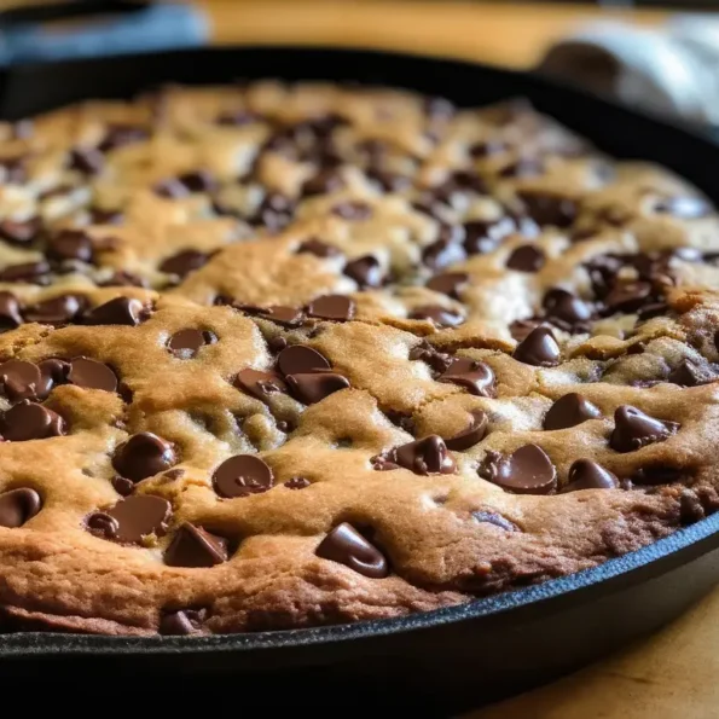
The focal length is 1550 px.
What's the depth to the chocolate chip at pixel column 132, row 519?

254 millimetres.

